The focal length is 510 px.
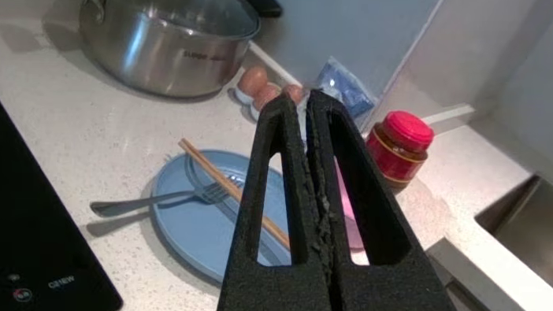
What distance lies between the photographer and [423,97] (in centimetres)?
84.0

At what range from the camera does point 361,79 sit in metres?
0.751

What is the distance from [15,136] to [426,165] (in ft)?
2.103

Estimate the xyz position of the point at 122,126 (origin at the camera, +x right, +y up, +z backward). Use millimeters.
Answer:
(-198, 37, -641)

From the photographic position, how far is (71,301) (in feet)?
1.388

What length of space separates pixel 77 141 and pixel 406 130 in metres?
0.422

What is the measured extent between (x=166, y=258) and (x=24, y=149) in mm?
194

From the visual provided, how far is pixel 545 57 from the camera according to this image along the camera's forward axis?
3.665 ft

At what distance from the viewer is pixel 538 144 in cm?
116.1

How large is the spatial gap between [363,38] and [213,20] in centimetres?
22.3

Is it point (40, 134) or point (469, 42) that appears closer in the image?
point (40, 134)

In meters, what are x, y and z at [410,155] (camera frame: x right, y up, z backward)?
(0.181, 0.000, -0.699)

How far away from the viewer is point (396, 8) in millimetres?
679

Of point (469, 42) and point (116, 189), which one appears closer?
point (116, 189)

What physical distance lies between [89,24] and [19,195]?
10.66 inches

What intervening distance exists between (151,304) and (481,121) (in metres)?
0.910

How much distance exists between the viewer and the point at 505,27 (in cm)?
87.1

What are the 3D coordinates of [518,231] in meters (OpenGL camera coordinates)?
(0.533, -0.169, -1.135)

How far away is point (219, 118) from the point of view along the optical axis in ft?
2.444

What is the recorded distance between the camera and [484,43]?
0.855m
